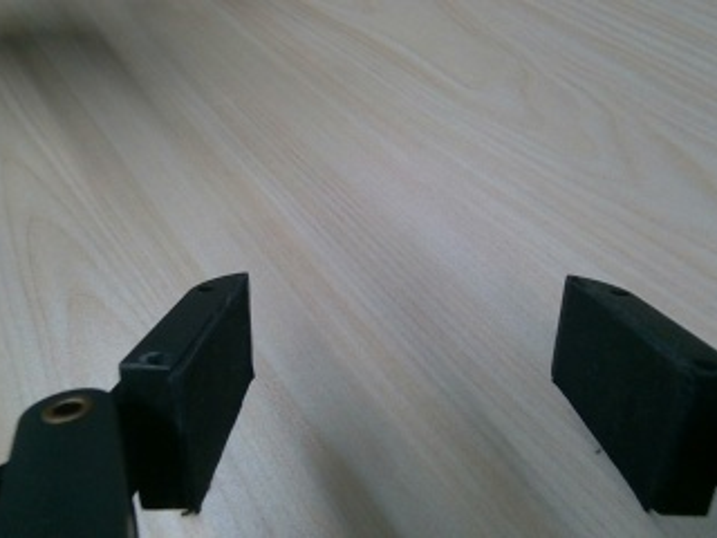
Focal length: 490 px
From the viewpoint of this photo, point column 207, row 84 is 20.5 cm away.
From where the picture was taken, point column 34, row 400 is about 13.5 cm away.
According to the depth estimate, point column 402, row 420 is 12.3 cm from the camera.
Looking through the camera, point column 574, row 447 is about 11.6 cm away.
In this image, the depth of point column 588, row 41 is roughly 19.7 cm.
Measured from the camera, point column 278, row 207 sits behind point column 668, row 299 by 3.1 cm.
